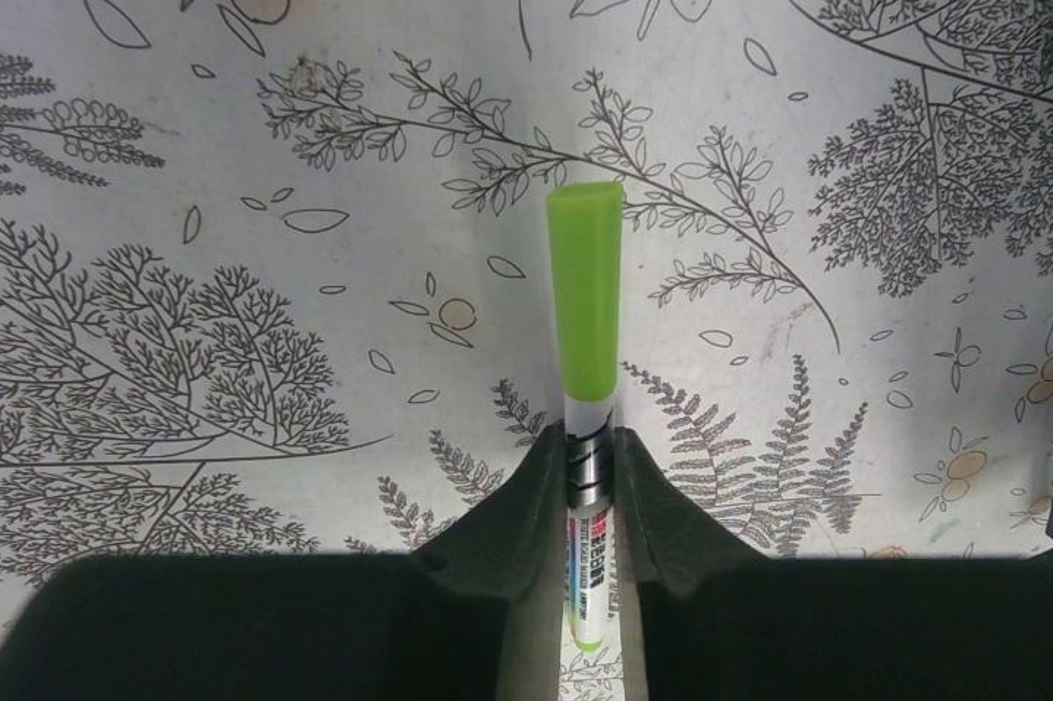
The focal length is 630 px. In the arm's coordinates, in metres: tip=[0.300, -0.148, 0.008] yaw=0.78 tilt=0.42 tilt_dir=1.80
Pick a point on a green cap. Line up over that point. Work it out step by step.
Green cap: pixel (584, 204)
Spot straight below the gripper: (590, 430)
Gap right in the image ≈ -0.005 m
Gap up in the image ≈ 0.060 m
Image right, in the arm's axes = (cos(yaw), sin(yaw)) = (cos(0.78), sin(0.78)) = (0.711, 0.703)
Image up, in the arm's axes = (-sin(yaw), cos(yaw)) = (-0.703, 0.711)
Move = gap right × image right + gap up × image up = -0.005 × (0.711, 0.703) + 0.060 × (-0.703, 0.711) = (-0.046, 0.039) m
New position = tip + move = (0.300, -0.148) + (-0.046, 0.039) = (0.254, -0.109) m
Length of the move = √((-0.046)² + 0.039²) = 0.060 m
Lined up before the move (within 0.02 m)? 0.060 ≥ 0.02, so no
